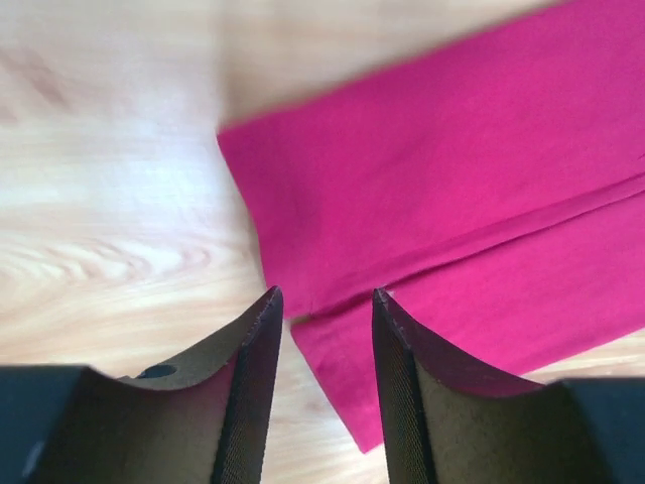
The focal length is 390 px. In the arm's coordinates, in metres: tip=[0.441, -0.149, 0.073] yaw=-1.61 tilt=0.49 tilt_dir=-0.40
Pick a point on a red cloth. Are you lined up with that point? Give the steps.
Red cloth: at (448, 180)
Where the gripper would land: (306, 242)
Offset right in the image ≈ 0.072 m
Offset up in the image ≈ 0.030 m
Image right, in the arm's axes = (cos(yaw), sin(yaw)) = (cos(-1.61), sin(-1.61)) = (-0.039, -0.999)
Image up, in the arm's axes = (-sin(yaw), cos(yaw)) = (0.999, -0.039)
Move = offset right × image right + offset up × image up = 0.072 × (-0.039, -0.999) + 0.030 × (0.999, -0.039) = (0.027, -0.073) m
Goal = tip + move = (0.441, -0.149) + (0.027, -0.073) = (0.468, -0.222) m
Length of the move = √(0.027² + (-0.073)²) = 0.078 m
Lined up (within 0.02 m)? 0.078 ≥ 0.02, so no
